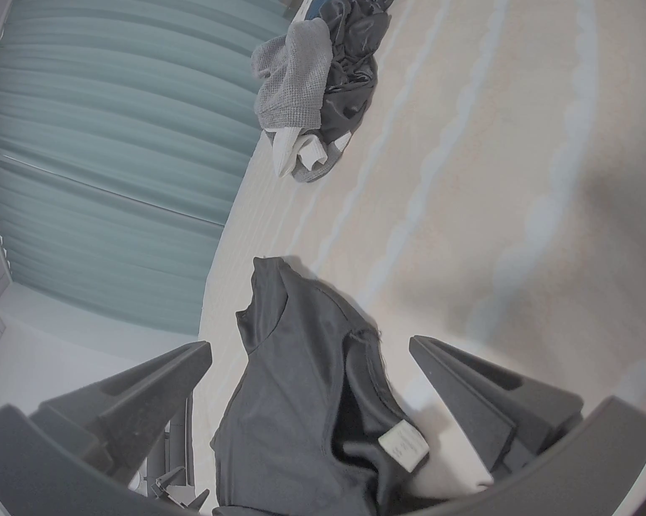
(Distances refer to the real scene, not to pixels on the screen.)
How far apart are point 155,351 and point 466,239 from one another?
2772 millimetres

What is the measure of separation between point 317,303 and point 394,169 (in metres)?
0.136

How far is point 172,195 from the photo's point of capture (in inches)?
52.21

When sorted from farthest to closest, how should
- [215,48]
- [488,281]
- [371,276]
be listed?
[215,48] → [371,276] → [488,281]

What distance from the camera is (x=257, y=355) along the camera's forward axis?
29.7cm

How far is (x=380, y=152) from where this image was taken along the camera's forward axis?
187 mm

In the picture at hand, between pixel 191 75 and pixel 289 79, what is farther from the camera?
pixel 191 75

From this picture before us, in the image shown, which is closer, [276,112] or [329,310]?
[329,310]

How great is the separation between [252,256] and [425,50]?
47.3cm

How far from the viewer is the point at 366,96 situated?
0.689ft

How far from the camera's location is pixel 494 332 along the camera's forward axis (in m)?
0.089

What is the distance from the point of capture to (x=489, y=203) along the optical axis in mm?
101

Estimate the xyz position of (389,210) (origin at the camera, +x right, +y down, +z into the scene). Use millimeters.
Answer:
(53, -36, 166)

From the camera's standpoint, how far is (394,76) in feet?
0.603

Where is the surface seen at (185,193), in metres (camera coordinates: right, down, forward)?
(-1.002, -0.456, 1.355)

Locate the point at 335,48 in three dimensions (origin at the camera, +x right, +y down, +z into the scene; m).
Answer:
(0.022, -0.276, 0.212)

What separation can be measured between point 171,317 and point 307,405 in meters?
2.519

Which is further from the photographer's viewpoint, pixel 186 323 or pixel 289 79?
pixel 186 323

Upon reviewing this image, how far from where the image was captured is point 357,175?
0.212 meters

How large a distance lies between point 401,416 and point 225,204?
5.526ft

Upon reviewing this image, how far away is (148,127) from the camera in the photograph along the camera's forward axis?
1000 mm

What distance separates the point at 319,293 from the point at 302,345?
5.6 cm

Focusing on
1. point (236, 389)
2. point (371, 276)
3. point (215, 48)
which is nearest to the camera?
point (371, 276)
